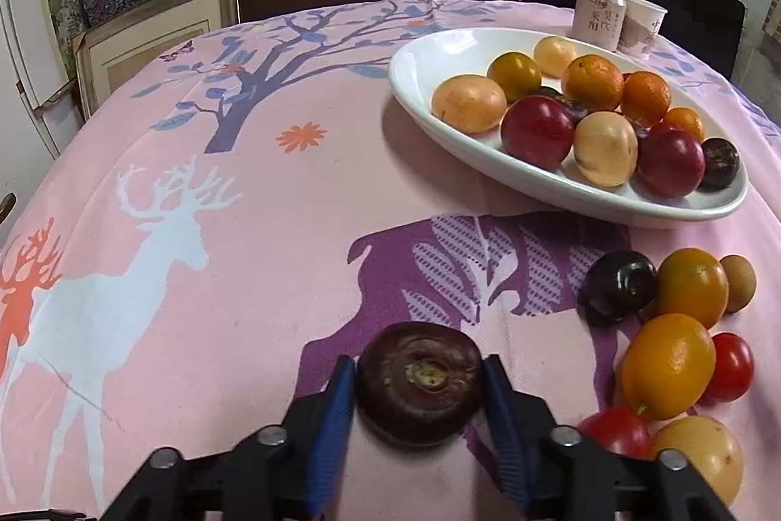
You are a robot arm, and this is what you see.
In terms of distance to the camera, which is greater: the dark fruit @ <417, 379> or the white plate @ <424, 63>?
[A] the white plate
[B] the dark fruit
[A]
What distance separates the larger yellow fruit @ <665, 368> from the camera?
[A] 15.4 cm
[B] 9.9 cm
[B]
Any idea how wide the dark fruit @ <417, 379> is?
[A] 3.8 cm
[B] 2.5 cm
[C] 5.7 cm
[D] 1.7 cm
[A]
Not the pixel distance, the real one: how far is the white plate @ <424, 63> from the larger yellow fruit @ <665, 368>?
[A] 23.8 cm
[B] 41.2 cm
[A]
